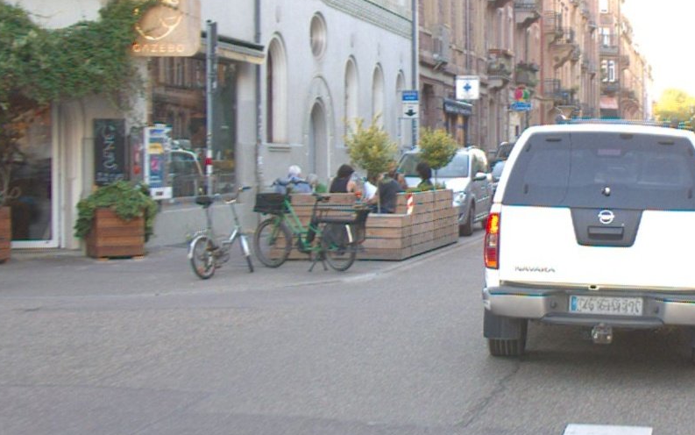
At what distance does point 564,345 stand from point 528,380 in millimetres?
1755

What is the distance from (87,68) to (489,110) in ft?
132

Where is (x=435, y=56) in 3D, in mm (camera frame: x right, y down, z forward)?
(2711, -4776, 43953)

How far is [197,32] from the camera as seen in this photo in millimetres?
20188

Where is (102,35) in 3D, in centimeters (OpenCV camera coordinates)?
(-338, -243, 2021)

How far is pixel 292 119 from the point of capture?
29.5 m

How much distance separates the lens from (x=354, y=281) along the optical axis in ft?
54.4

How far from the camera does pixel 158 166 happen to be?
21.3 meters

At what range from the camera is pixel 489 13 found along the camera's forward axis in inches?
2293

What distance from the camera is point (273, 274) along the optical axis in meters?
17.9

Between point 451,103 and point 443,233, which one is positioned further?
point 451,103

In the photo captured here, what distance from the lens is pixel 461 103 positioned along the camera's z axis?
49.4 m

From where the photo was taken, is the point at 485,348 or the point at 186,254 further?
the point at 186,254

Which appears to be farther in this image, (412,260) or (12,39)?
(412,260)

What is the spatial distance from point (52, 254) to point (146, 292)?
472 cm

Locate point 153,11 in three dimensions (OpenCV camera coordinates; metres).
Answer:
(-2.70, -2.76, 20.31)

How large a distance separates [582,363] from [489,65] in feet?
154

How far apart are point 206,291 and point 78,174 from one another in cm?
557

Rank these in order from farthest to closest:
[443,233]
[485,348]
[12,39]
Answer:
[443,233], [12,39], [485,348]

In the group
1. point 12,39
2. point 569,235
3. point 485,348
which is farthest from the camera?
point 12,39

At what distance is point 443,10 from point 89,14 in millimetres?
28858

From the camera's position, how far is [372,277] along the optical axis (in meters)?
17.3

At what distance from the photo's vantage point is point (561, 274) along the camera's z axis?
9.67m
